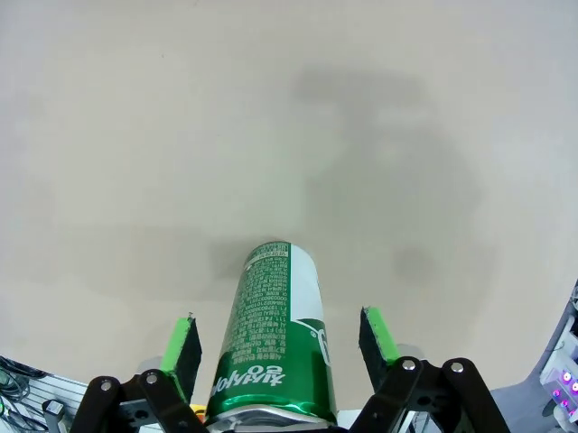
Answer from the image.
What distance is the surface at <272, 96> from the camera at? I need it in inches.

7.4 inches.

quick q: the surface at <437, 225> farther from cam than the can at <275, 342>?

Yes.

Looking at this photo, is the surface at <425, 308> or the surface at <51, 91> farther from where the picture was taken?

The surface at <425, 308>.

i need the depth for the surface at <528, 308>
I need it in inches.

9.9 inches.

